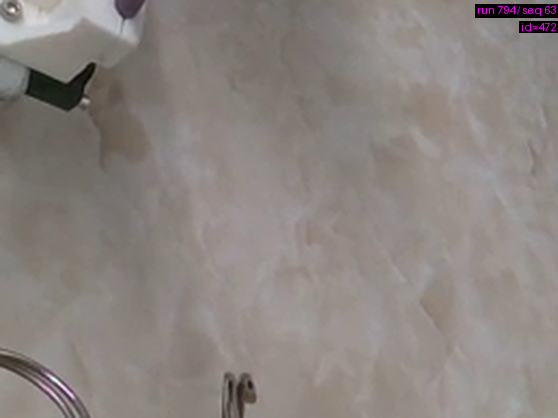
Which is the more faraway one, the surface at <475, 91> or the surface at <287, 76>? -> surface at <475, 91>
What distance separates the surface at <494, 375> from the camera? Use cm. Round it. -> 46
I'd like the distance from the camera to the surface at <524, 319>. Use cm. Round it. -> 50
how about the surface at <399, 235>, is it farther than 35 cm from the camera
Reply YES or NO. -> YES.
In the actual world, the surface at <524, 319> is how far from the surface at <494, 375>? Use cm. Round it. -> 5
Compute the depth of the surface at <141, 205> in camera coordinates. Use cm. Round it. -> 36
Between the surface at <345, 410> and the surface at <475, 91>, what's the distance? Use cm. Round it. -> 26
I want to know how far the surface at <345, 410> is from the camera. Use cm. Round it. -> 39
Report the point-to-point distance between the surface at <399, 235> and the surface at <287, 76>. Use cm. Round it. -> 10
